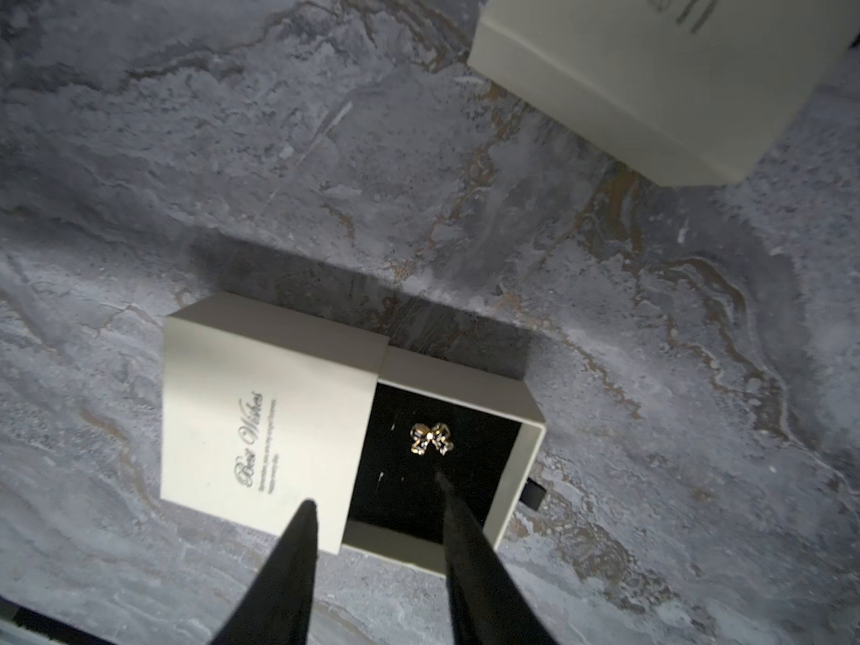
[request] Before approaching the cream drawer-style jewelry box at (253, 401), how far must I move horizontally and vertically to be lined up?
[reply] Left by 1.9 inches / up by 0.1 inches
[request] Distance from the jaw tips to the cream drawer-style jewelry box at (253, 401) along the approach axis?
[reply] 1.7 inches
